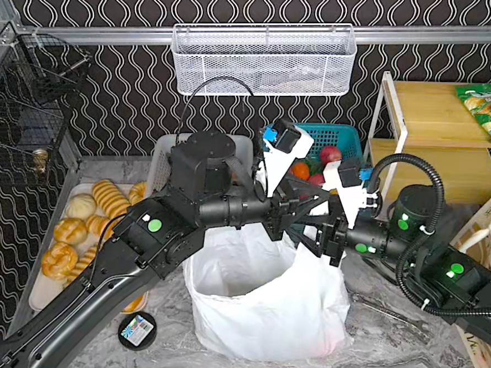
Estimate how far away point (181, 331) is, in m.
0.907
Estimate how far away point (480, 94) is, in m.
0.849
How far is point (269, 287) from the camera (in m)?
0.682
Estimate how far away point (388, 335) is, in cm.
90.3
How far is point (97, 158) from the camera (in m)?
1.241
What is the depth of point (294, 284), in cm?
67.8
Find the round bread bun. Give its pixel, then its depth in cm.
(62, 259), 96.4 cm
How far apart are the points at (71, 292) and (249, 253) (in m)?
0.451
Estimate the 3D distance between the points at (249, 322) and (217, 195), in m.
0.355
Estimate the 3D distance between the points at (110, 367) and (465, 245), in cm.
74.0
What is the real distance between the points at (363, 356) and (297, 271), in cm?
33.6
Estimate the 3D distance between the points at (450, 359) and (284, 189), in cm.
61.6
